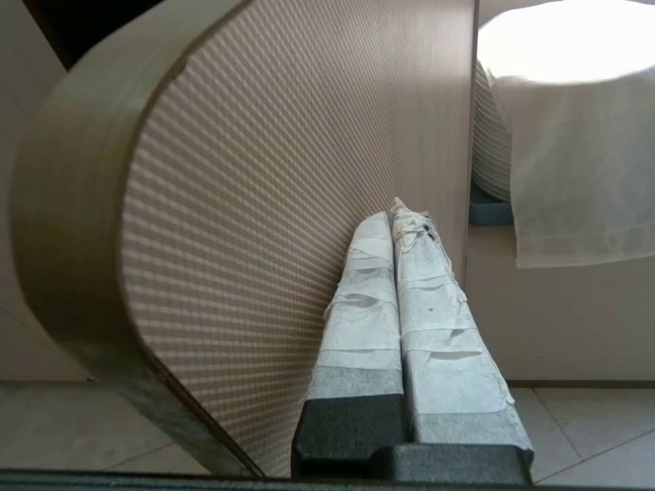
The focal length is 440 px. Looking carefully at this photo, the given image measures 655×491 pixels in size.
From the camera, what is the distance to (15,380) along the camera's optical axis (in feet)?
3.639

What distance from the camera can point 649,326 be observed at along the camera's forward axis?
680mm

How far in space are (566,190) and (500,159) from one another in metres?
0.104

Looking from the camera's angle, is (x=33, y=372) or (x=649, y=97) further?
(x=33, y=372)

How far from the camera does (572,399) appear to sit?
87.2cm

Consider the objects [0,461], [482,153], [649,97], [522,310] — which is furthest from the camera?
[0,461]

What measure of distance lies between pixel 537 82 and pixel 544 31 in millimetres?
105

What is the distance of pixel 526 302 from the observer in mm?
671

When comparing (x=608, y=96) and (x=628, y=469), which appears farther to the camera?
(x=628, y=469)

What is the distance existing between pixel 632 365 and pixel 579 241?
1.210 feet

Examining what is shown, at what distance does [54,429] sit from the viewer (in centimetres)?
104.4

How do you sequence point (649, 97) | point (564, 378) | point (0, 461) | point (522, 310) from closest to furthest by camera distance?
point (649, 97) < point (522, 310) < point (564, 378) < point (0, 461)

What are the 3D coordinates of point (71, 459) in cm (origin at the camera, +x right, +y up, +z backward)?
(-55.7, -47.0, -97.7)

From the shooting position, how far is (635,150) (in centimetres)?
52.4

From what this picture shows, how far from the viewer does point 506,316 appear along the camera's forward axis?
0.704 metres

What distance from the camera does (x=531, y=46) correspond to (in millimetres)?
549

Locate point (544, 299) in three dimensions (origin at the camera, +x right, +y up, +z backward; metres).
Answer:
(0.341, -0.084, -0.659)

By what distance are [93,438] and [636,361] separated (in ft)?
3.779

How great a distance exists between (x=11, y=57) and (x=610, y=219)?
28.98 inches

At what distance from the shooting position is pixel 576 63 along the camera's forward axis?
512 millimetres

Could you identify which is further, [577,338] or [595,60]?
[577,338]

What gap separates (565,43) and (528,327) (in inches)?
17.35

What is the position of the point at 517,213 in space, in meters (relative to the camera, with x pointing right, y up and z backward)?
(0.276, 0.046, -0.615)
